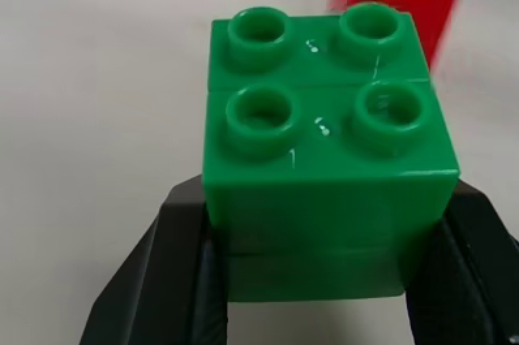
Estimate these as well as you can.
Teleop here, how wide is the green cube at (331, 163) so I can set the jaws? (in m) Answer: ~0.033 meters.
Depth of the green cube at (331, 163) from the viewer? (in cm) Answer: ~6.8 centimeters.
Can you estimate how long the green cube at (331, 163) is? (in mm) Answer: ~47 millimeters.
